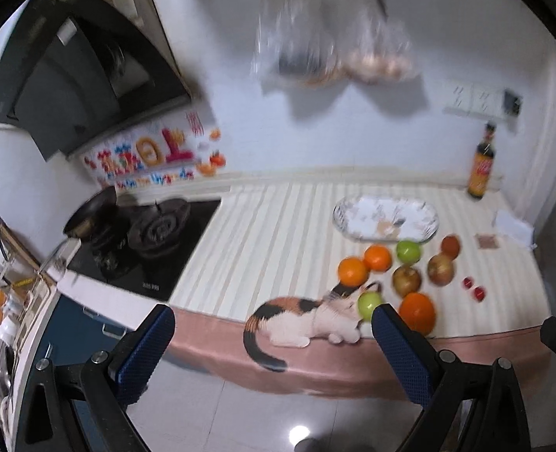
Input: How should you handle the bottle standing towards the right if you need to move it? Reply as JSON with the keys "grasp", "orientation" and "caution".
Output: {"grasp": "close the gripper firmly but gently around the body", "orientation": "keep it upright", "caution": "move slowly so it does not tip, spill or hit the wall"}
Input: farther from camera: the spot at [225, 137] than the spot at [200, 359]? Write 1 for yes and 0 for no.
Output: 1
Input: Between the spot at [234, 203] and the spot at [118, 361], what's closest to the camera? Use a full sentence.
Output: Of the two, the spot at [234, 203] and the spot at [118, 361], the one nearest the camera is the spot at [118, 361].
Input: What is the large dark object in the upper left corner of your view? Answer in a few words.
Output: A black range hood
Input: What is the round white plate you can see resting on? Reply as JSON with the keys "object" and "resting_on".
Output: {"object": "white plate", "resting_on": "countertop"}
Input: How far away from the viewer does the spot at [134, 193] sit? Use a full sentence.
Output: The camera sees the spot at [134, 193] at a depth of 88.8 centimeters.
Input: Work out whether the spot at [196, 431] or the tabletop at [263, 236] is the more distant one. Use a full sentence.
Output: Given the spot at [196, 431] and the tabletop at [263, 236], the farther one from the lens is the spot at [196, 431].
